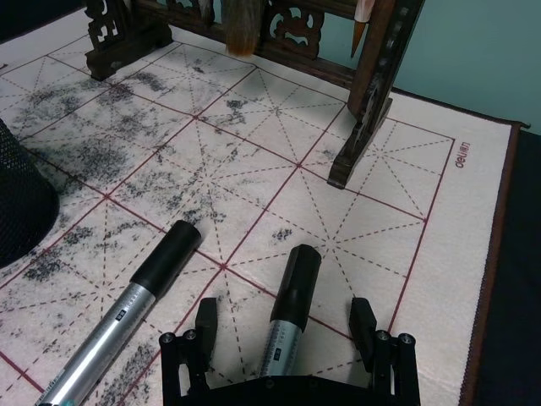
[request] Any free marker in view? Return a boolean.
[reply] true
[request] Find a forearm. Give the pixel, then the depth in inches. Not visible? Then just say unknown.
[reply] unknown
